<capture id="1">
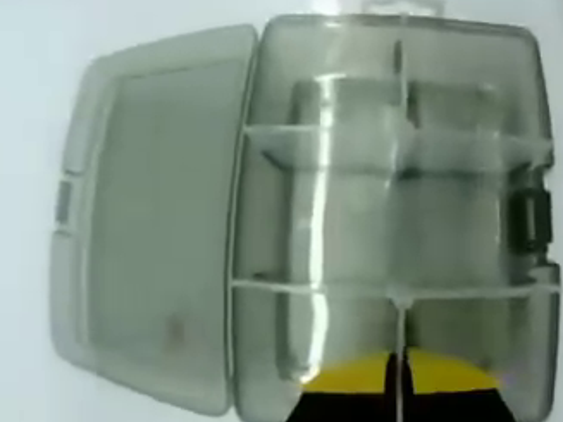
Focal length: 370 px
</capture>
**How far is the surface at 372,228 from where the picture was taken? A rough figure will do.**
about 16 cm

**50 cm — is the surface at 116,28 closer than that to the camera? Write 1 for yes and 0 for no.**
1

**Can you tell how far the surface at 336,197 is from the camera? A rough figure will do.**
about 17 cm

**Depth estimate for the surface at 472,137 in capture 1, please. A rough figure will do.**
about 11 cm

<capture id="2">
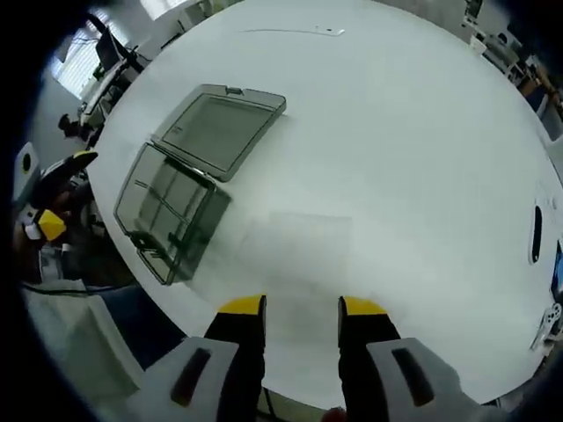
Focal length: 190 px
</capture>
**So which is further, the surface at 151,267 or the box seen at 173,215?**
the box seen at 173,215

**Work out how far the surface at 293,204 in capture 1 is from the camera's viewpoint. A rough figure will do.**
about 17 cm

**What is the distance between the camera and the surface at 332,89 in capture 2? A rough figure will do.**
about 21 cm

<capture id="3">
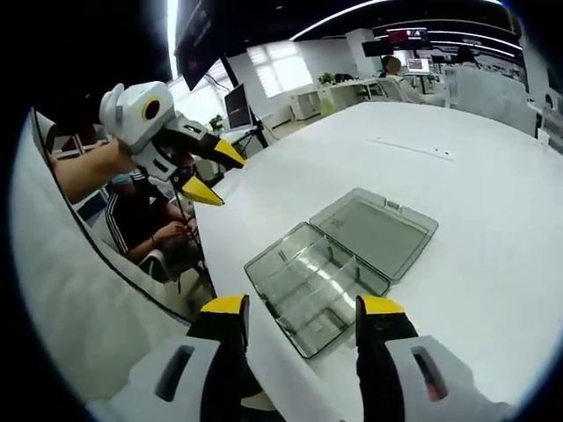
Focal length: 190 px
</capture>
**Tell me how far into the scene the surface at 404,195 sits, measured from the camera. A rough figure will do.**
about 31 cm

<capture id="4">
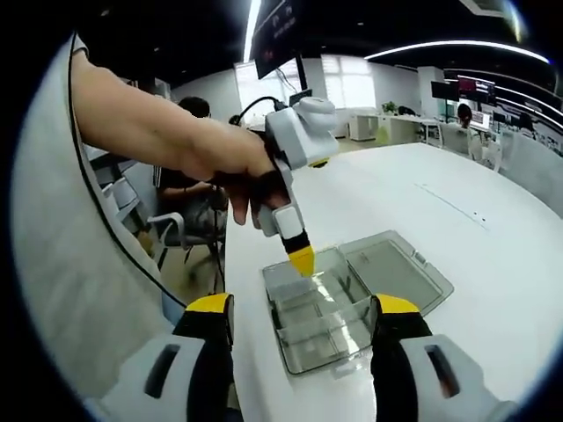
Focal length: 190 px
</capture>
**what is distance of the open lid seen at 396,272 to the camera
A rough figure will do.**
about 25 cm

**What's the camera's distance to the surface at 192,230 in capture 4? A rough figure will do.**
about 88 cm

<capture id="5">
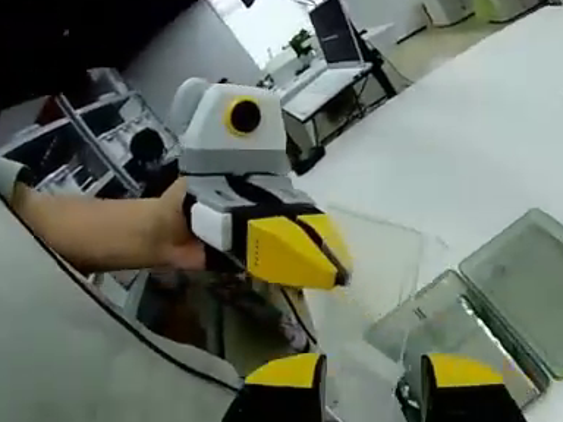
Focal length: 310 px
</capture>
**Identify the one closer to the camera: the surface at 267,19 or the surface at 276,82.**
the surface at 276,82

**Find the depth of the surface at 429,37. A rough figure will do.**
about 368 cm

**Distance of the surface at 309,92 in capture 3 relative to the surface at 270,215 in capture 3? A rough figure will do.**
about 470 cm

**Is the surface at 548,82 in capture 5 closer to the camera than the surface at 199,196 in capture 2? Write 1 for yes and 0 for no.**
0

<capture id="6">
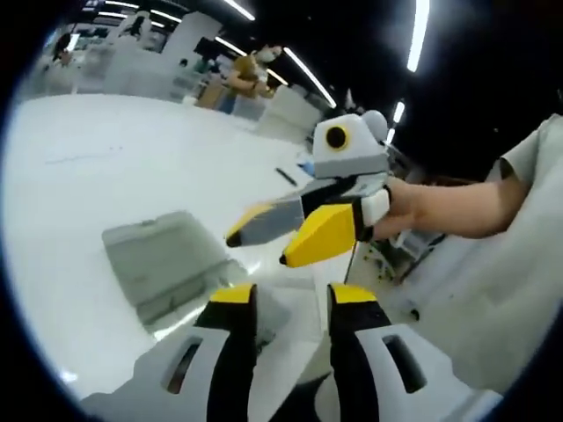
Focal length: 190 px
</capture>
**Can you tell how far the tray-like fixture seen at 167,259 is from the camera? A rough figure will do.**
about 21 cm

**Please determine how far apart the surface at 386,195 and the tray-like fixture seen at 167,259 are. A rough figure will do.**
about 28 cm

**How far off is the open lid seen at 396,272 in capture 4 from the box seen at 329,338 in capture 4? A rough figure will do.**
about 14 cm

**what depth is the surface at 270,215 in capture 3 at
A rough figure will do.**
about 41 cm

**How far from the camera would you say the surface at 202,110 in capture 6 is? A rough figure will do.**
about 96 cm

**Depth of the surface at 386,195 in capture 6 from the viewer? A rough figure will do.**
about 14 cm

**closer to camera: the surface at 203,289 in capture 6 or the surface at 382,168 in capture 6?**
the surface at 382,168 in capture 6

